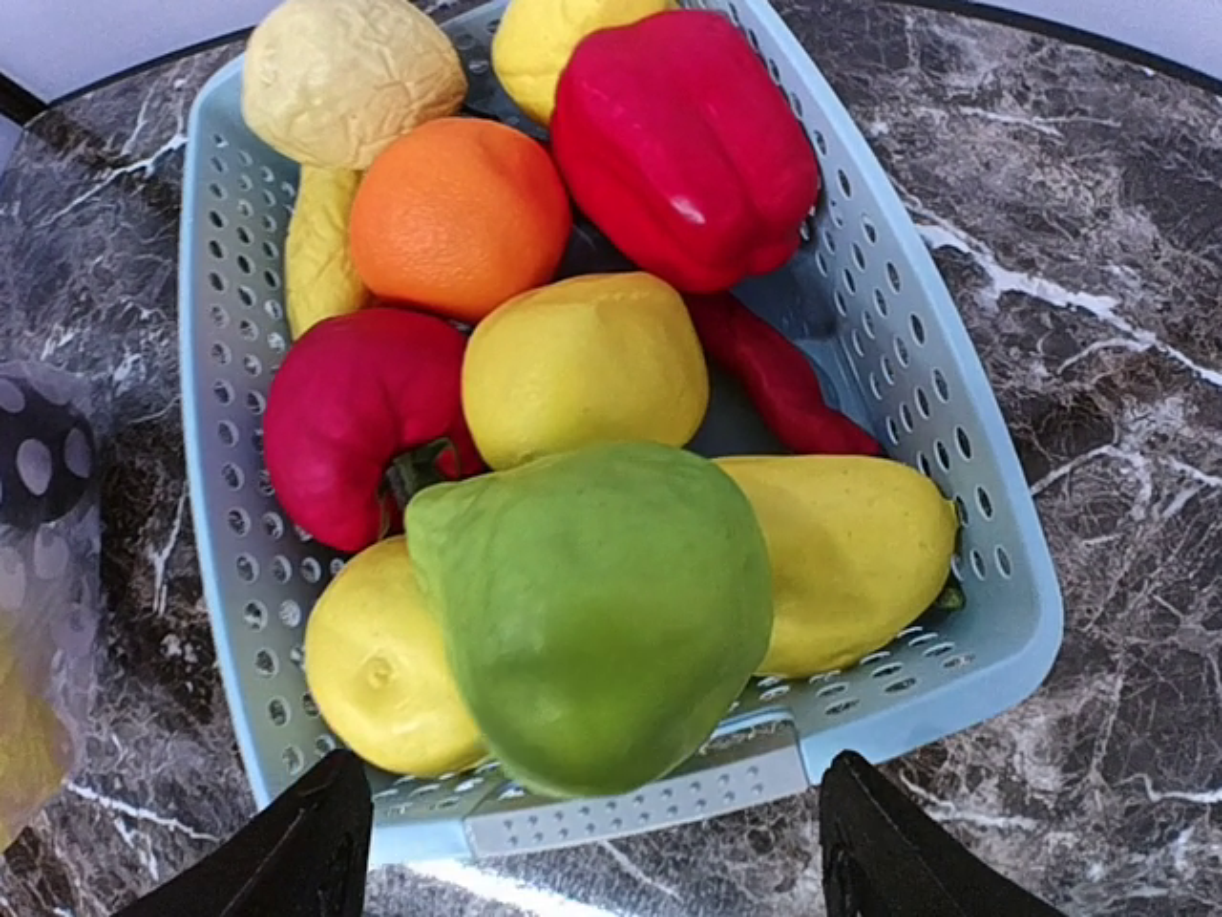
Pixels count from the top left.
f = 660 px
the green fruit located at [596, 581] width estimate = 6.0cm.
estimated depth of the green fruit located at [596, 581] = 10.1cm.
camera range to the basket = 17.4cm.
